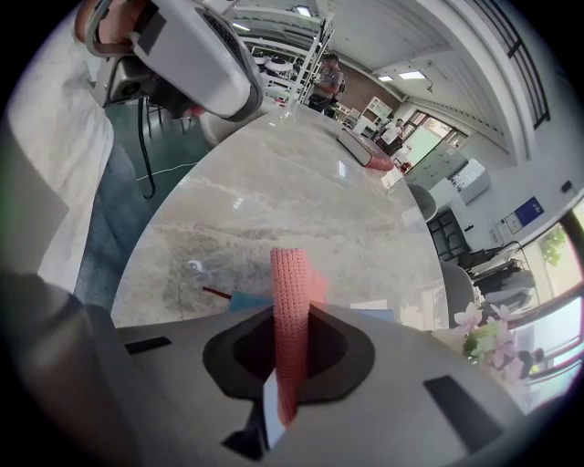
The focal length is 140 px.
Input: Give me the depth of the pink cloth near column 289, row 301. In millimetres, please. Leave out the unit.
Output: 76
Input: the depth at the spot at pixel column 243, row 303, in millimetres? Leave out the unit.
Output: 106
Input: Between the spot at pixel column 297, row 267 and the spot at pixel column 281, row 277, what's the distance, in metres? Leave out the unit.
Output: 0.01
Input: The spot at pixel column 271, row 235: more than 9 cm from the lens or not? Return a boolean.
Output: True
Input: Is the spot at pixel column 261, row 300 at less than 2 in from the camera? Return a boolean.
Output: False
